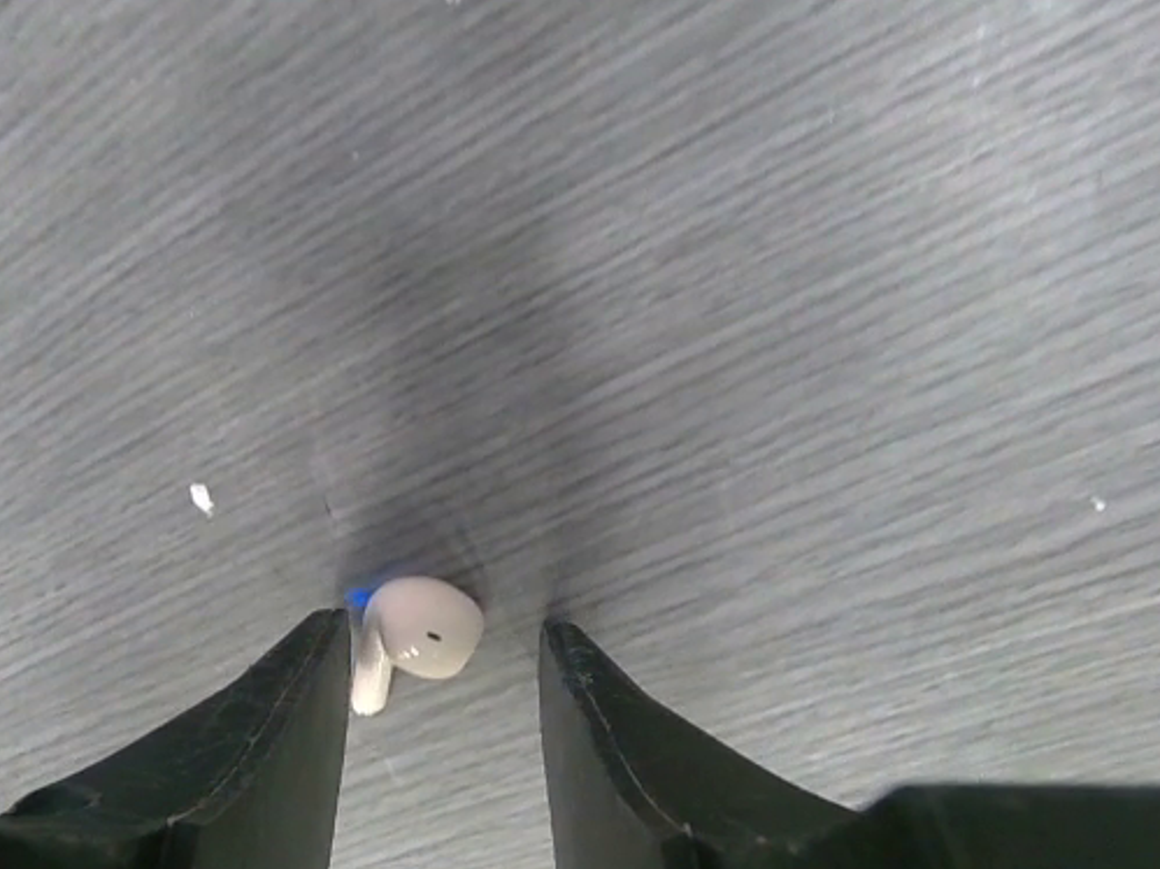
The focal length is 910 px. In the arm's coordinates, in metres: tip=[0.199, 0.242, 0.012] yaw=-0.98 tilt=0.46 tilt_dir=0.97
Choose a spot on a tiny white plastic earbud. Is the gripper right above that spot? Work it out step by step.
Tiny white plastic earbud: at (421, 623)
Going straight down, the gripper lands at: (442, 649)
Error right in the image ~ -0.003 m
Error up in the image ~ 0.004 m
Image right, in the arm's axes = (cos(yaw), sin(yaw)) = (cos(-0.98), sin(-0.98)) = (0.557, -0.830)
Image up, in the arm's axes = (-sin(yaw), cos(yaw)) = (0.830, 0.557)
Move = error right * image right + error up * image up = -0.003 * (0.557, -0.830) + 0.004 * (0.830, 0.557) = (0.002, 0.005) m
New position = tip + move = (0.199, 0.242) + (0.002, 0.005) = (0.201, 0.247) m
Distance to move = sqrt(0.002**2 + 0.005**2) = 0.005 m
Lined up (within 0.02 m)? 0.005 < 0.02, so yes
